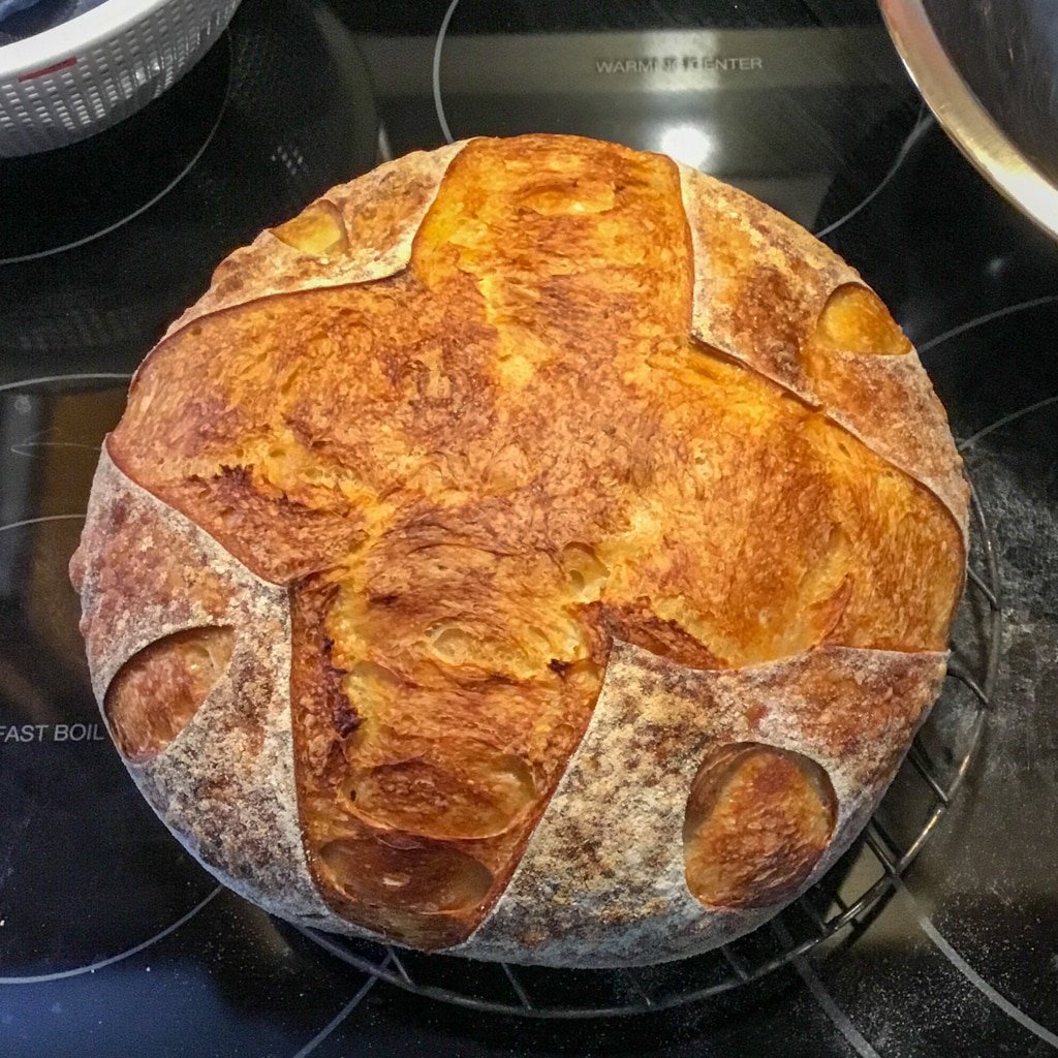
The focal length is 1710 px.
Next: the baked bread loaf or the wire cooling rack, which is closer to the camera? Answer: The baked bread loaf, I think.
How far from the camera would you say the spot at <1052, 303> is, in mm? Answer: About 614 millimeters from the camera.
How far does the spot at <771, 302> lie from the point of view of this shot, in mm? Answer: 480 millimeters or so.
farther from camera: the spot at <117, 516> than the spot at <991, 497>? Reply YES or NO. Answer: NO
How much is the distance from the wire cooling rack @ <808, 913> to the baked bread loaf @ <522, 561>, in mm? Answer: My estimate is 168 millimeters.
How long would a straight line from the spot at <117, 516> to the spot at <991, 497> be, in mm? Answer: My estimate is 294 millimeters.
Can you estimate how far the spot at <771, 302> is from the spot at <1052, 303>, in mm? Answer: About 180 millimeters apart.
